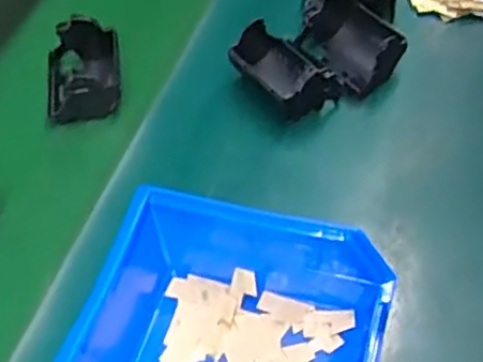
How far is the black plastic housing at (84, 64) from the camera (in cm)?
48.0
